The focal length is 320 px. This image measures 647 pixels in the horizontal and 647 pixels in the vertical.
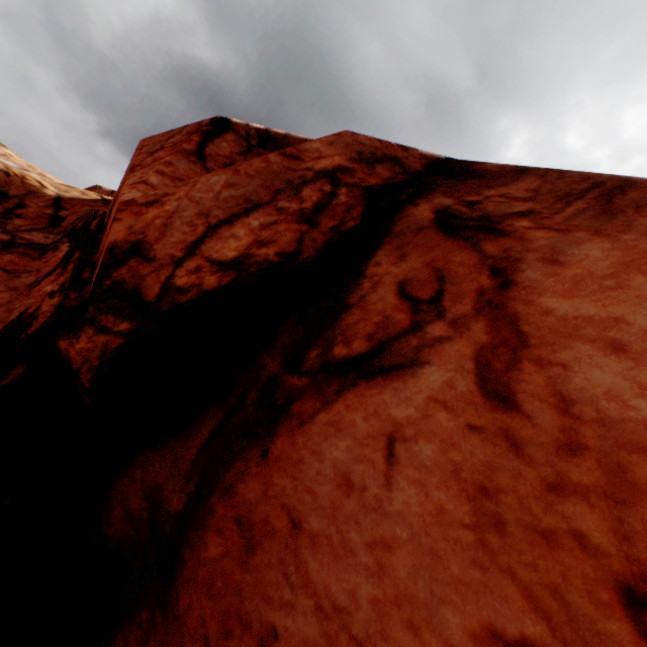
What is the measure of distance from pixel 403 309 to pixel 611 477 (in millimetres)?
2344

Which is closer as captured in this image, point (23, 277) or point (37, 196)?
point (23, 277)

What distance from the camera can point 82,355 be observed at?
16.3 feet

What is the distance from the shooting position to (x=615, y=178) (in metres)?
3.91

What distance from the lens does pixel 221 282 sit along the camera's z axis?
174 inches

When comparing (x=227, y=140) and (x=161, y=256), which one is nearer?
(x=161, y=256)

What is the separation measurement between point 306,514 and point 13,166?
1151cm

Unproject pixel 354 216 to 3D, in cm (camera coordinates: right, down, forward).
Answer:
(43, -147, 447)

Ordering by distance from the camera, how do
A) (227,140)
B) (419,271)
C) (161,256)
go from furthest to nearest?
(227,140) > (161,256) > (419,271)

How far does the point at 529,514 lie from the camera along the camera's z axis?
2.52 meters

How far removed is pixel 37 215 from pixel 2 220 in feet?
2.10

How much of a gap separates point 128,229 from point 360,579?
549 cm

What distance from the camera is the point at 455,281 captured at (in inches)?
149

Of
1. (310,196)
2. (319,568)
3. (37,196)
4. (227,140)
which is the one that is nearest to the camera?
(319,568)

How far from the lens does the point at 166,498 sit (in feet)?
15.6

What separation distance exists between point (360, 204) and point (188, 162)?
11.4 feet

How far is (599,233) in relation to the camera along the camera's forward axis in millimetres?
3430

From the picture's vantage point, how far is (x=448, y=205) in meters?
4.28

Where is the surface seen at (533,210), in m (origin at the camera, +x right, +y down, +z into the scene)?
(2.53, -1.36, 3.91)

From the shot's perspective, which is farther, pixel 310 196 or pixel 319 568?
pixel 310 196

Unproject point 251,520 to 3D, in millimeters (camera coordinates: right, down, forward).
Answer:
(-827, 2248, 3699)

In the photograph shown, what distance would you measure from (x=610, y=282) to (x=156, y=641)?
20.5 ft

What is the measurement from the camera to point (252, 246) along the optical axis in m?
4.52
